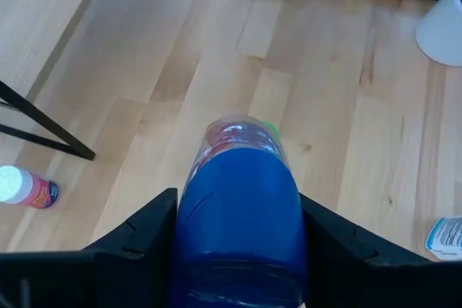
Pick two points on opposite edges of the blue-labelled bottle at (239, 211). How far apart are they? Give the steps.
Actual size ≈ 3.8 cm
Opposite edges: (178, 211), (301, 211)
Size in the image = 301 - 178 = 123 px
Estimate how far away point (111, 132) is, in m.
0.380
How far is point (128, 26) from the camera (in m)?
0.426
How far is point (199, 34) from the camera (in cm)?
42.2
